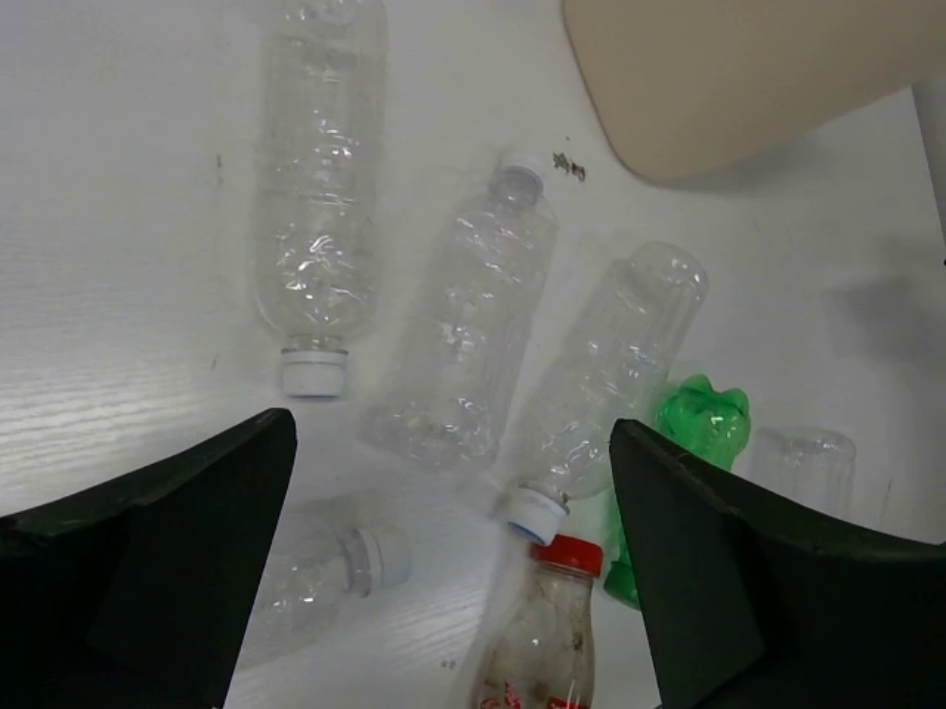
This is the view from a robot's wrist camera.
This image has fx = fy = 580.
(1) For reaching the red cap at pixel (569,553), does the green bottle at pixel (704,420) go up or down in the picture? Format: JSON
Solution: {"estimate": "down"}
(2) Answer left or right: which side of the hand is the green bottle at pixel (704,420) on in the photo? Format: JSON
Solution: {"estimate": "right"}
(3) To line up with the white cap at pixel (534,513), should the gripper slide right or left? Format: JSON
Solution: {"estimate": "right"}
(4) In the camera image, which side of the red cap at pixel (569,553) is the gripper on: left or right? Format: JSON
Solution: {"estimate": "left"}
